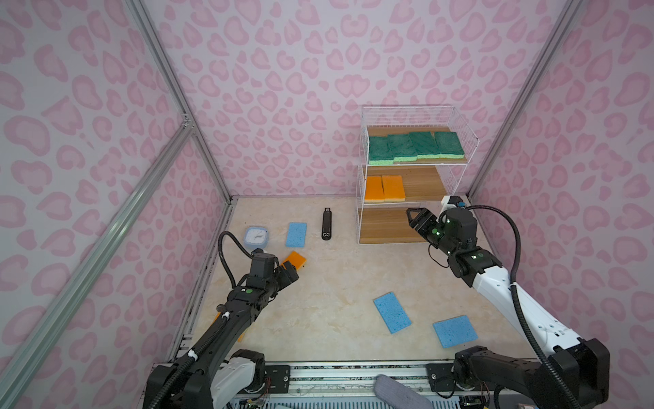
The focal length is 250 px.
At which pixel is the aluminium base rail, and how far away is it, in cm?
(411, 377), 76.1 cm
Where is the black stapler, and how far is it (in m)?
(327, 225), 1.082 m
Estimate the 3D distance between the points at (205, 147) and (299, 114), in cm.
40.7
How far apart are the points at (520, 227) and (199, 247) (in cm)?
126.1
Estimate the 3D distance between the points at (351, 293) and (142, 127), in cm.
84.3
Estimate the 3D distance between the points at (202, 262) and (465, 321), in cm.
102.4
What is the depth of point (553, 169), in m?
0.81
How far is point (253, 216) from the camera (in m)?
1.17
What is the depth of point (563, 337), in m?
0.42
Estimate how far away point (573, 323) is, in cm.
75.2
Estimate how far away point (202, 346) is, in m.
0.46
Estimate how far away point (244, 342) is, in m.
0.82
